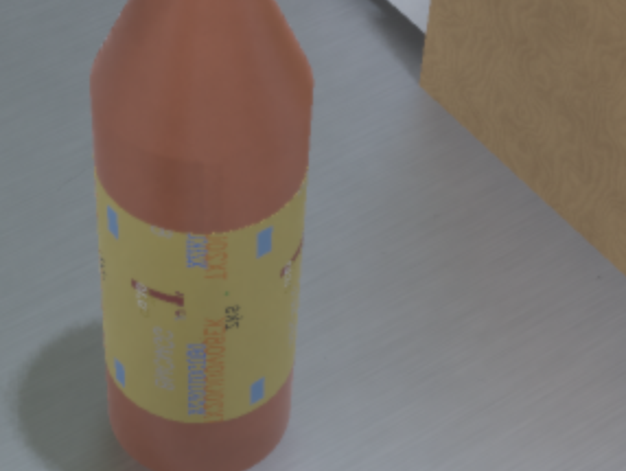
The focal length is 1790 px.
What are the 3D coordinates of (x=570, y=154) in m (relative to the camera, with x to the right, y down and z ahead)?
(0.116, -0.036, 0.802)

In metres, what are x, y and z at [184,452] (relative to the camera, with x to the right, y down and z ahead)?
(-0.051, 0.086, 0.708)

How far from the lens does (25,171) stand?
2.724 ft

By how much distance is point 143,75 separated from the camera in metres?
0.58

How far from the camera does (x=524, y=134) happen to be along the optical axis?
0.82m

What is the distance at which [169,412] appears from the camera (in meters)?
0.69

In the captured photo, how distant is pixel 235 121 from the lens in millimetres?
580

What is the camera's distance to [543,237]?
820mm

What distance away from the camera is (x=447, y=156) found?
0.85m

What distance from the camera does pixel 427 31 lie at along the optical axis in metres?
0.85

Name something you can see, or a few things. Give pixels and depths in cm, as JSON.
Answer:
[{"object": "bottle", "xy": [200, 158], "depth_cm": 58.3}]
